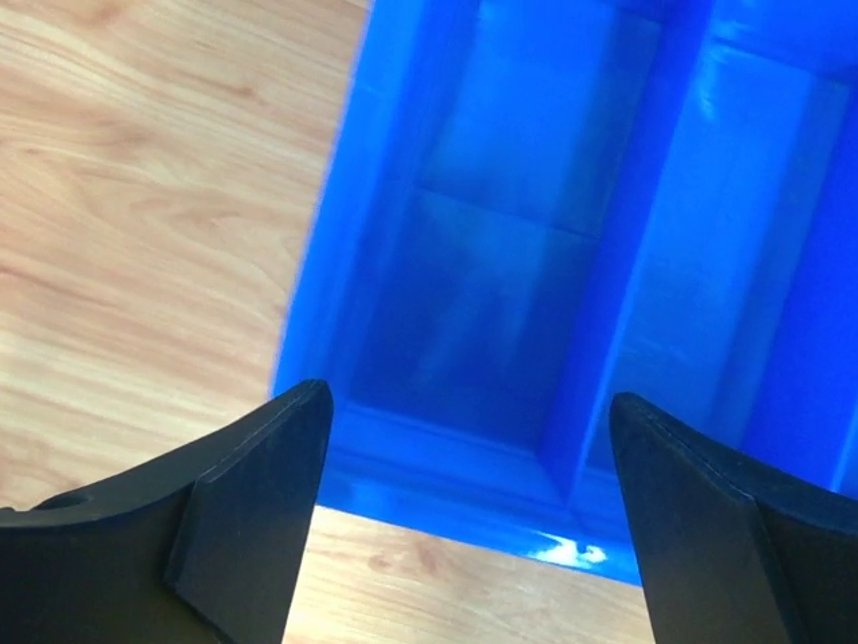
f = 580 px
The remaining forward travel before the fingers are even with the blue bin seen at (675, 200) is 10.9 centimetres.
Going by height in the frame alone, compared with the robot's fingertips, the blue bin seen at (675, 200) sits higher.
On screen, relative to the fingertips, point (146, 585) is lower.
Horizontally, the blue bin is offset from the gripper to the right.
